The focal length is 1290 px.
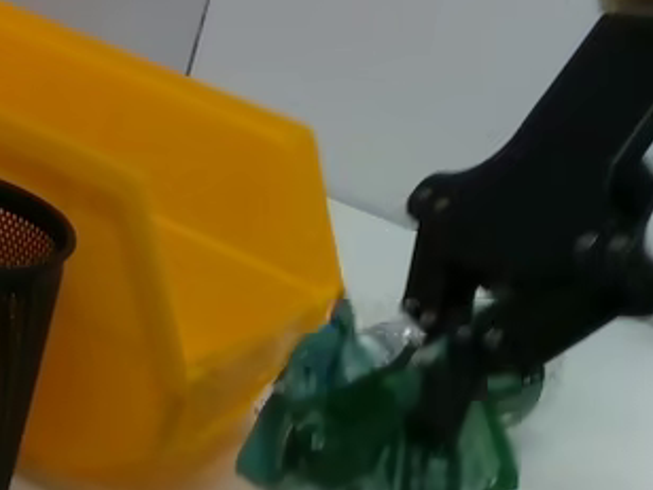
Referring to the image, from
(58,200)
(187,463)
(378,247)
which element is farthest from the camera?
(378,247)

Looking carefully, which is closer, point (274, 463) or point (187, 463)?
point (274, 463)

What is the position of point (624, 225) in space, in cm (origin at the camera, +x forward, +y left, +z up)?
(35.8, -8.3, 0.5)

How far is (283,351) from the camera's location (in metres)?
0.513

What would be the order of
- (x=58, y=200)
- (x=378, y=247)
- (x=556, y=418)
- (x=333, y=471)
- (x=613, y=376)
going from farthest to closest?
(x=378, y=247)
(x=613, y=376)
(x=556, y=418)
(x=58, y=200)
(x=333, y=471)

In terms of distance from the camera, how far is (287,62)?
887 mm

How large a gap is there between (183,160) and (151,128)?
0.064 feet

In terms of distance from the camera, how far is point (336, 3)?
2.846ft

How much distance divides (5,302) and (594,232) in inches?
6.44

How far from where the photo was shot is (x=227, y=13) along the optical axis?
0.889m

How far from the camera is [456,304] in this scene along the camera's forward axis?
372 millimetres

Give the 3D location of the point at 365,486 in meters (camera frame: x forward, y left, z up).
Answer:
(0.355, -0.011, -0.067)

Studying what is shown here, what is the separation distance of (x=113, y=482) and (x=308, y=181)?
0.147 meters

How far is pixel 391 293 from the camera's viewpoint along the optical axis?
0.754 m

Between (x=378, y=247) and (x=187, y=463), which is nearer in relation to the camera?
(x=187, y=463)

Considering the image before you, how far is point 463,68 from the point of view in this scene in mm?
854

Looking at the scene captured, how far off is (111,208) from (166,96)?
143mm

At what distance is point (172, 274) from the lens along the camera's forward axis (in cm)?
55.8

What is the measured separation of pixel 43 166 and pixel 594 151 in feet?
0.578

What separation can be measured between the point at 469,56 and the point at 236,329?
36.8 centimetres

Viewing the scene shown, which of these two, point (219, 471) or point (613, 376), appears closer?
point (219, 471)

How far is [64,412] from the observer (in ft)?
1.468

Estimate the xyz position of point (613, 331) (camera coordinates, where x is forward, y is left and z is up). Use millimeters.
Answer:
(808, -180, -55)
